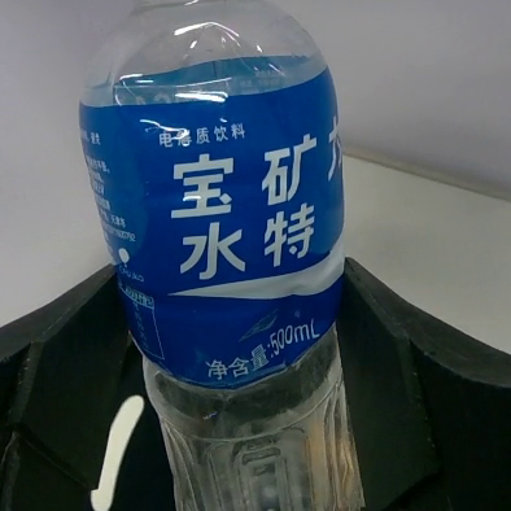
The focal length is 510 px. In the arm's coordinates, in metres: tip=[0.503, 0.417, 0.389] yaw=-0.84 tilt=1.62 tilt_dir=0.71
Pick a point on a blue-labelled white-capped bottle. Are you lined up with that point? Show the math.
Blue-labelled white-capped bottle: at (210, 112)
Going straight down, the gripper lands at: (233, 269)
Offset right in the picture ≈ 0.025 m (measured parallel to the ground, though from here the point appears left of the landing spot)
Offset up in the picture ≈ -0.011 m (measured parallel to the ground, though from here the point appears above the landing spot)
Picture right, in the arm's axes = (cos(yaw), sin(yaw)) = (cos(-0.84), sin(-0.84)) = (0.667, -0.745)
Picture up, in the arm's axes = (-sin(yaw), cos(yaw)) = (0.745, 0.667)
Move = offset right × picture right + offset up × picture up = 0.025 × (0.667, -0.745) + (-0.011) × (0.745, 0.667) = (0.008, -0.026) m
Goal = tip + move = (0.503, 0.417) + (0.008, -0.026) = (0.511, 0.391) m
Distance to move = √(0.008² + (-0.026)²) = 0.027 m
Lined up (within 0.02 m)? 0.027 ≥ 0.02, so no
